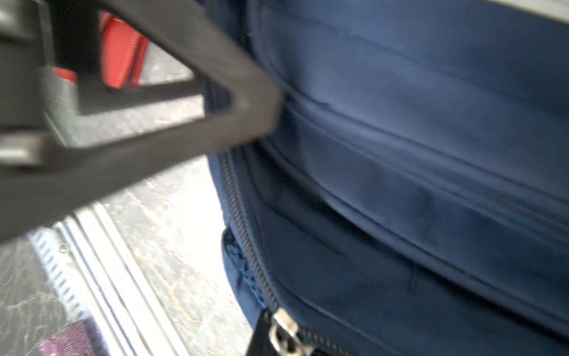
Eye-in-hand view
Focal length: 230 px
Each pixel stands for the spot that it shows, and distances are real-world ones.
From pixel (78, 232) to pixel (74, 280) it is 2.2in.
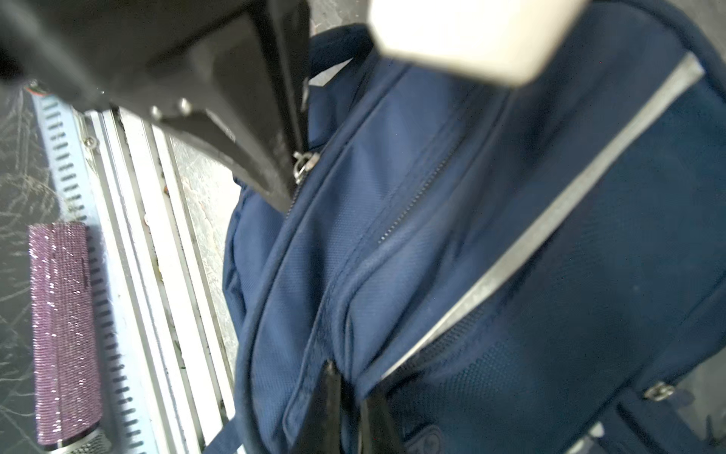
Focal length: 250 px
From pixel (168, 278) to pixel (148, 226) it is 2.2in.
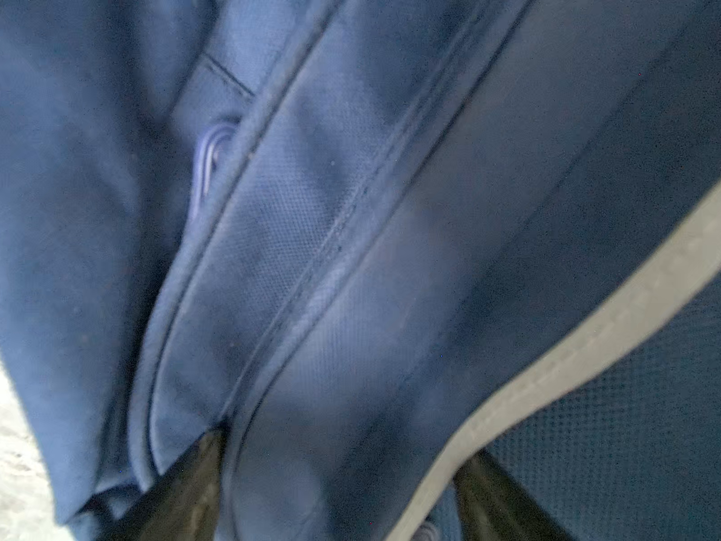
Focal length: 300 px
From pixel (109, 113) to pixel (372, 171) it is 2.3in.
